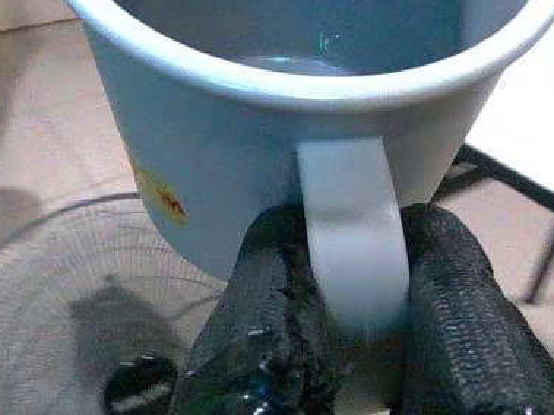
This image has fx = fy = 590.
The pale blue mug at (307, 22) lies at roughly 147 millimeters from the camera.
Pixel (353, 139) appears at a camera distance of 78 millimeters.
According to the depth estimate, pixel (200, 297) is 719 millimeters from the camera.
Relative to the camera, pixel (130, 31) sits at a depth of 74 millimeters.
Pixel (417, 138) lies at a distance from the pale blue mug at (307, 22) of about 73 millimeters.
